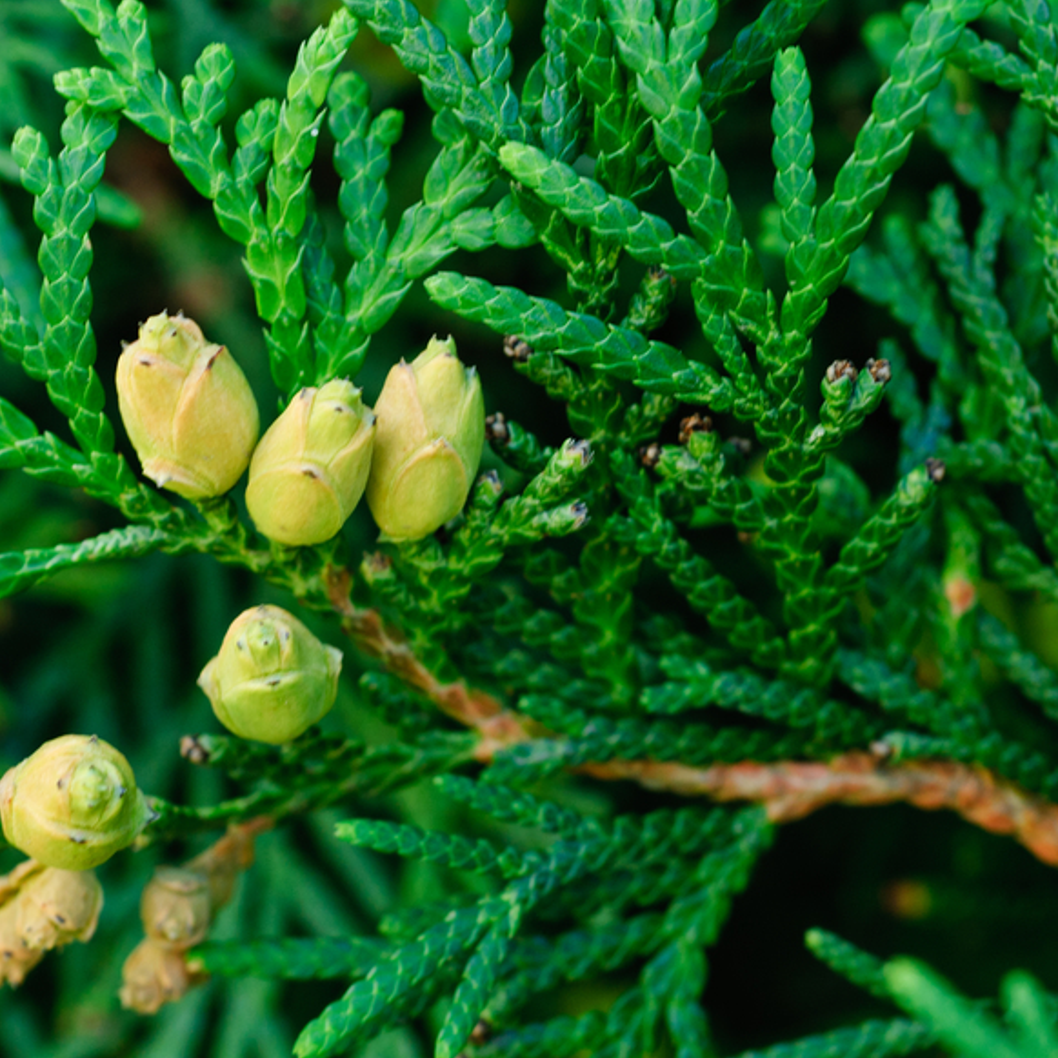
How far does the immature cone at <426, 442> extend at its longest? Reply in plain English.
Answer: Measured along its longest side, the immature cone at <426, 442> is about 0.011 meters.
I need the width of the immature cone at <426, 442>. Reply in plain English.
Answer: The physical width of the immature cone at <426, 442> comes out to 0.005 meters.
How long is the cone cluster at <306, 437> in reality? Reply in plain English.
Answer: At full length, the cone cluster at <306, 437> measures close to 0.018 meters.
